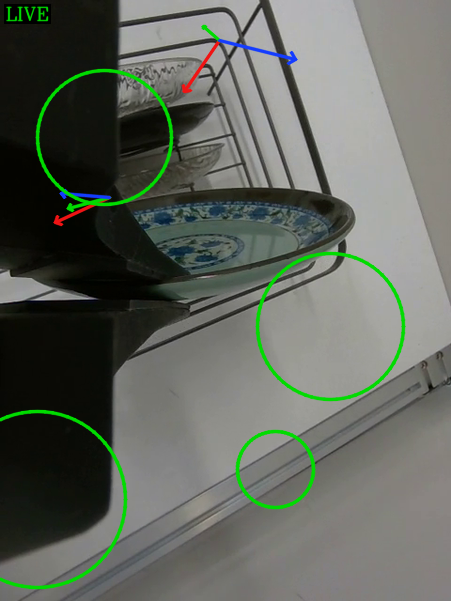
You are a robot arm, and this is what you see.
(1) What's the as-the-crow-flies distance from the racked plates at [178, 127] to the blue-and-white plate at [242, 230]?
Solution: 10.9 centimetres
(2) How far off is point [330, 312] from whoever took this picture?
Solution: 43.5 centimetres
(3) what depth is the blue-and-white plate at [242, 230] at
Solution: 20.2 centimetres
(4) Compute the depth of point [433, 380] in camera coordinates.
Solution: 50.7 centimetres
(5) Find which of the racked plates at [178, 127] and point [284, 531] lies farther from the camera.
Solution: point [284, 531]
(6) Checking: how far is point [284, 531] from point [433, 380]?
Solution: 28.7 centimetres
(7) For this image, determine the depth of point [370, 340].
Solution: 45.3 centimetres
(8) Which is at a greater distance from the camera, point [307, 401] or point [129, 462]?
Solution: point [307, 401]
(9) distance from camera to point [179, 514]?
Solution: 39.4 centimetres
